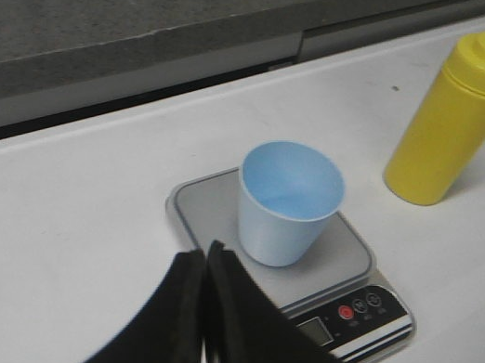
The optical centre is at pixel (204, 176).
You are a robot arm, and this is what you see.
What translation vector, in centimeters, points from the camera to the cup? Axes: x forward, y left, z up. (36.8, -7.0, -1.3)
What is the 3D position of the bottle relative to the camera, given as x, y, z in centimeters with axes x forward, y left, z up? (38.8, -21.5, 5.3)
